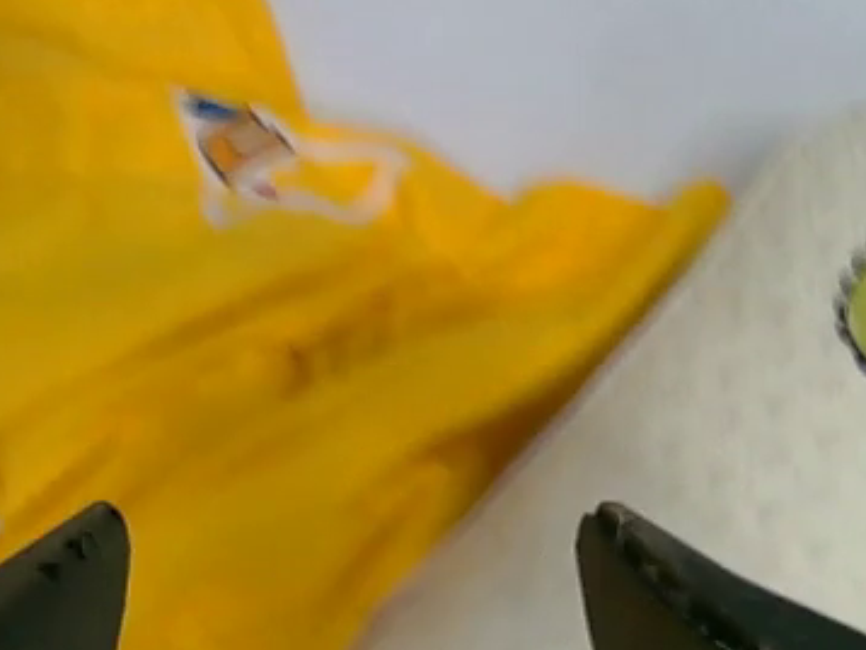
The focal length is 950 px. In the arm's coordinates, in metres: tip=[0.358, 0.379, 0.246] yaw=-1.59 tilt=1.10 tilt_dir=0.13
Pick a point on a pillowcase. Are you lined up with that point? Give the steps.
Pillowcase: pixel (163, 341)
Where the gripper would land if lowered vertically: (541, 568)
Offset right in the picture ≈ -0.141 m
Offset up in the picture ≈ 0.092 m
Picture right, in the arm's axes = (cos(yaw), sin(yaw)) = (cos(-1.59), sin(-1.59)) = (-0.019, -1.000)
Picture up, in the arm's axes = (-sin(yaw), cos(yaw)) = (1.000, -0.019)
Move = offset right × picture right + offset up × picture up = -0.141 × (-0.019, -1.000) + 0.092 × (1.000, -0.019) = (0.095, 0.139) m
Target = tip + move = (0.358, 0.379) + (0.095, 0.139) = (0.453, 0.518) m
Distance to move = √(0.095² + 0.139²) = 0.168 m
Lined up (within 0.02 m)? 0.168 ≥ 0.02, so no
